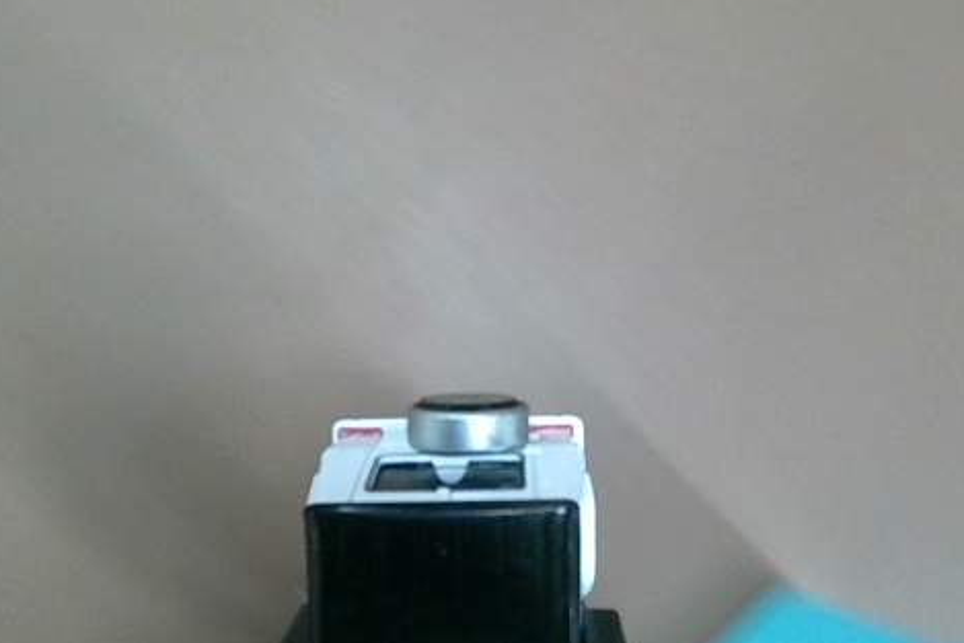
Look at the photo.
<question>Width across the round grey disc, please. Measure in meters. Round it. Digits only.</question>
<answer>0.01</answer>
